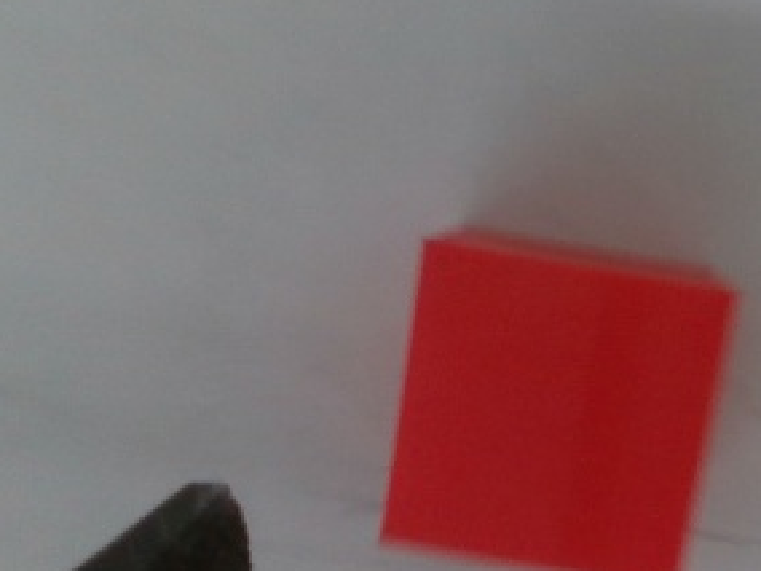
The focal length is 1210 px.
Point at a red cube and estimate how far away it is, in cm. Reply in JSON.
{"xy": [566, 344], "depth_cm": 17.7}
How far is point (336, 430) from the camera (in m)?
0.252
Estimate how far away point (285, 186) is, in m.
0.247
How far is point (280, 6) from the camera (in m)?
0.244
